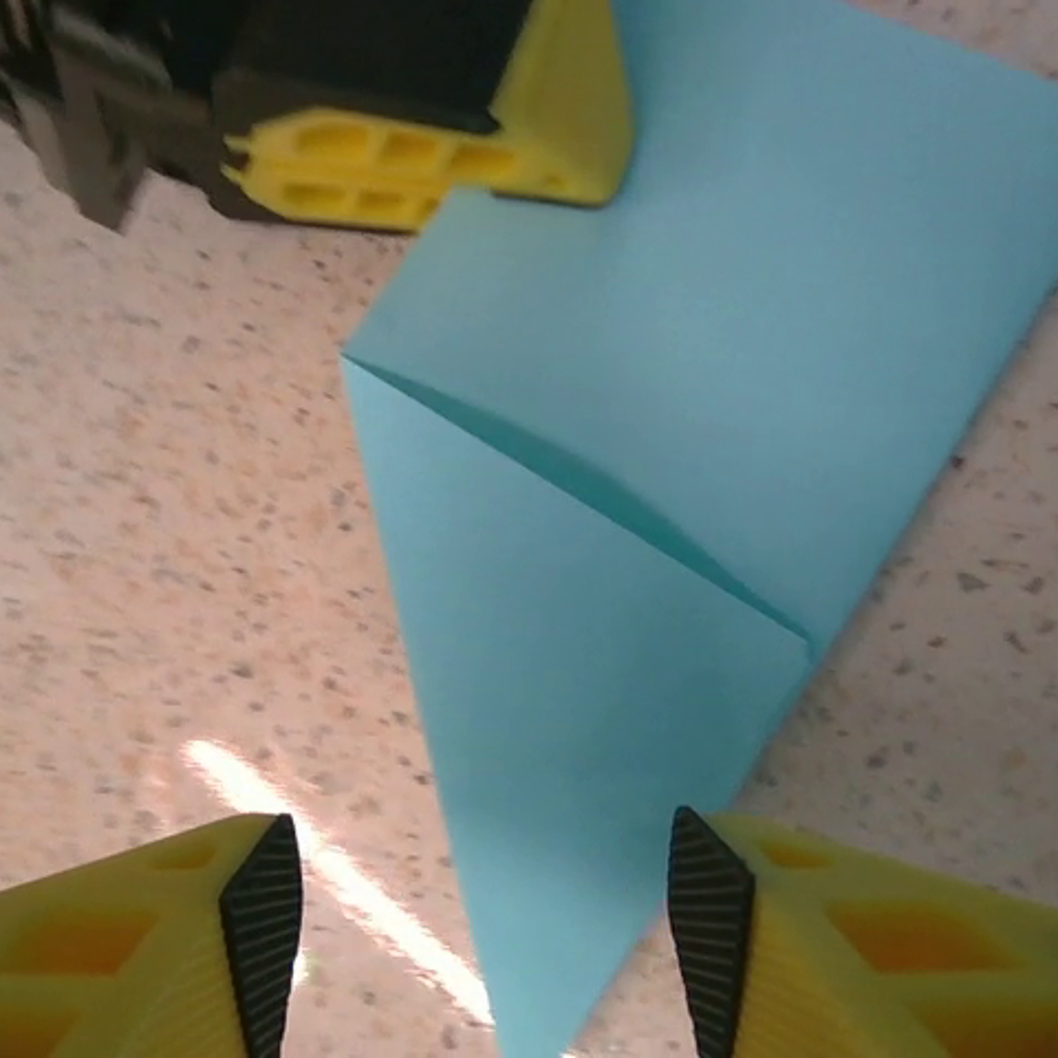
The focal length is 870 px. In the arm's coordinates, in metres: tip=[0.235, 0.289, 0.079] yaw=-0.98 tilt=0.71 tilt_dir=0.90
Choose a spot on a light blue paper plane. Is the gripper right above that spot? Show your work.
Light blue paper plane: pixel (657, 419)
Going straight down, the gripper lands at: (569, 807)
Gap right in the image ≈ 0.019 m
Gap up in the image ≈ 0.067 m
Image right, in the arm's axes = (cos(yaw), sin(yaw)) = (cos(-0.98), sin(-0.98)) = (0.557, -0.830)
Image up, in the arm's axes = (-sin(yaw), cos(yaw)) = (0.830, 0.557)
Move = gap right · image right + gap up · image up = 0.019 · (0.557, -0.830) + 0.067 · (0.830, 0.557) = (0.066, 0.022) m
Target = tip + move = (0.235, 0.289) + (0.066, 0.022) = (0.301, 0.311) m
Length of the move = √(0.066² + 0.022²) = 0.070 m
Lined up (within 0.02 m)? 0.070 ≥ 0.02, so no
